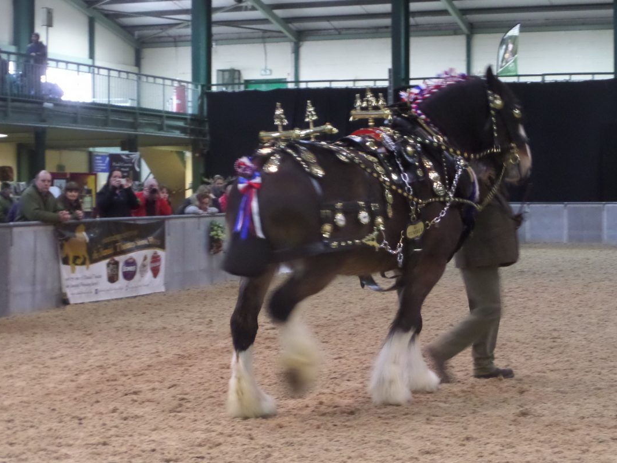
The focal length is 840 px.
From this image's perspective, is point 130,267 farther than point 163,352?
Yes

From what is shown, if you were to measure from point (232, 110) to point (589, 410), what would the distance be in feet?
61.5

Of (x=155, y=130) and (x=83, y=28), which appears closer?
(x=155, y=130)

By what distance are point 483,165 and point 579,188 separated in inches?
629

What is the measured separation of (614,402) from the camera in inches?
204

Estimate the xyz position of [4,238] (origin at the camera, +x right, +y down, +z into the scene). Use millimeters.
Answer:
(-3352, 73, 9236)

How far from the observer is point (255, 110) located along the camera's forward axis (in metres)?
22.7

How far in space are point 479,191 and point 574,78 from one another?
25401 millimetres

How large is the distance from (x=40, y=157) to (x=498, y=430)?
53.4 ft

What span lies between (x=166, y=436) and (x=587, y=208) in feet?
54.9

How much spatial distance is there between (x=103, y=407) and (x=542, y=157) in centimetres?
1774

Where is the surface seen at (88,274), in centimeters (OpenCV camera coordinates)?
(-272, 53, 1039)

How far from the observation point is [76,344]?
25.4 ft

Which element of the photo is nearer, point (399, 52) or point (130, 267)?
point (130, 267)

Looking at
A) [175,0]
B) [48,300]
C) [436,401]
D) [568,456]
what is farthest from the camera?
[175,0]

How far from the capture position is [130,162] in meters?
14.4

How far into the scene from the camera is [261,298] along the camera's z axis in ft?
16.4

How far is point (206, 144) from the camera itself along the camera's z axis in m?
23.4

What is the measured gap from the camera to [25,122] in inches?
685

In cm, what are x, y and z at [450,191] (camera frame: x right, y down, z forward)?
(92, -26, 545)

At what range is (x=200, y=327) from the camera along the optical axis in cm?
879

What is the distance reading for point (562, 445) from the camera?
4.22 metres

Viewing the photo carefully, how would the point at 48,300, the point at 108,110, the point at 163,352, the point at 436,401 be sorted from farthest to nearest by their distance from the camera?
the point at 108,110
the point at 48,300
the point at 163,352
the point at 436,401
